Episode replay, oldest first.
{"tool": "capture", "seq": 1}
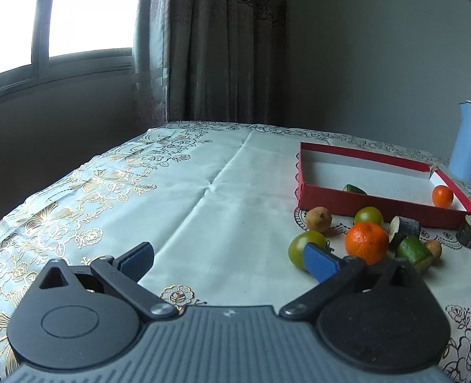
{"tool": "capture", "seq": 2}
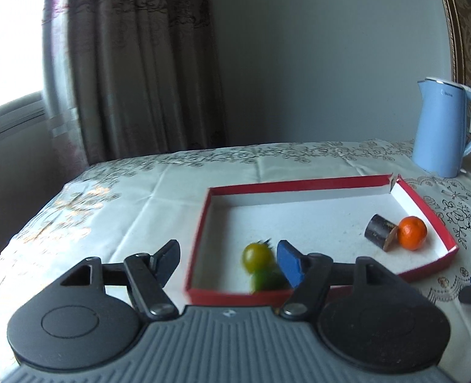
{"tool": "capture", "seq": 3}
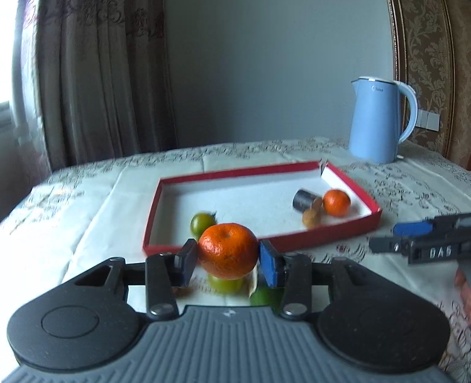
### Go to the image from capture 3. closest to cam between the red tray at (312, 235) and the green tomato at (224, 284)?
Should be the green tomato.

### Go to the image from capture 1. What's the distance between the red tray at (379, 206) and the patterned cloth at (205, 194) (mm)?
Straight line: 224 mm.

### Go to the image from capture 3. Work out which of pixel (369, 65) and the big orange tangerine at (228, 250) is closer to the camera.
The big orange tangerine at (228, 250) sits closer.

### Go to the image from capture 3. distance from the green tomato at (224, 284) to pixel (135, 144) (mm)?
About 937 mm, straight-line.

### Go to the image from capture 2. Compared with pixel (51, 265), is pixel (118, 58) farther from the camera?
Yes.

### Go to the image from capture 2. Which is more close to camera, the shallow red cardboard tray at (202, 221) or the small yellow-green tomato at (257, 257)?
The small yellow-green tomato, I think.

